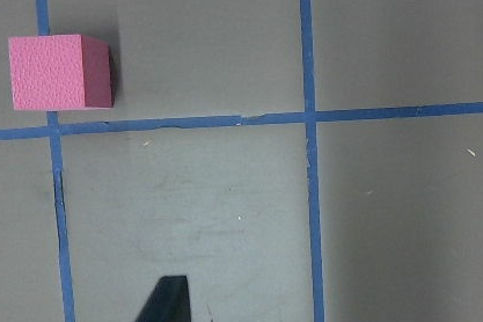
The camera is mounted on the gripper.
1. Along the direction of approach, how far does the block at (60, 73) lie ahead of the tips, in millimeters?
288 millimeters ahead.
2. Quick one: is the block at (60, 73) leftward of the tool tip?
yes
